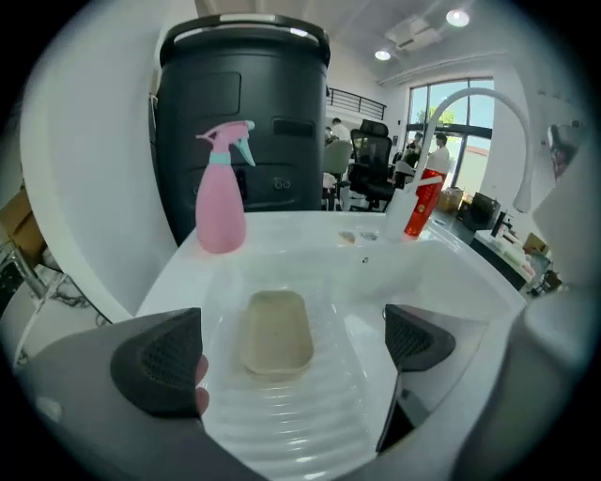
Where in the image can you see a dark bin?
[272,89]

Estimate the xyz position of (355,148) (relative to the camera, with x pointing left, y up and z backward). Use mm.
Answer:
(-589, 962, -1281)

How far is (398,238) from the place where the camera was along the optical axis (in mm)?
303

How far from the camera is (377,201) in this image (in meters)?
1.317

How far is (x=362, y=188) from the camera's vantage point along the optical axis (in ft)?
3.885

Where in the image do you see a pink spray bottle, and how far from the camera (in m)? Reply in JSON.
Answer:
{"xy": [223, 202], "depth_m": 0.190}

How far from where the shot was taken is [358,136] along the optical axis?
1231 millimetres

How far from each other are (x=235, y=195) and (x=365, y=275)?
1.019ft

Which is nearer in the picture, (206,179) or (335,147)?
(206,179)

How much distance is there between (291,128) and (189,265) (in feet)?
1.299

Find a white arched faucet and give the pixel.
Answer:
(478, 92)

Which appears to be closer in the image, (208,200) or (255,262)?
(208,200)

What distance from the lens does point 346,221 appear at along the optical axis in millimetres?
336

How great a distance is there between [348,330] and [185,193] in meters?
0.545

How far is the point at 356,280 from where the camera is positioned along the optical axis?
306mm

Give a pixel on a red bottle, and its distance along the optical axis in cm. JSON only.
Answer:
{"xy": [424, 202], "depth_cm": 27.5}

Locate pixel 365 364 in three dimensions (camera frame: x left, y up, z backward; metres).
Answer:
(-0.138, -0.259, -0.222)

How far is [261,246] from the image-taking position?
248 mm

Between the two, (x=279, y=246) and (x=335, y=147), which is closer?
(x=279, y=246)

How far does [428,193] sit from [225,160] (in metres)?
0.425

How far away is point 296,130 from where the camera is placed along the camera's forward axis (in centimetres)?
32.8
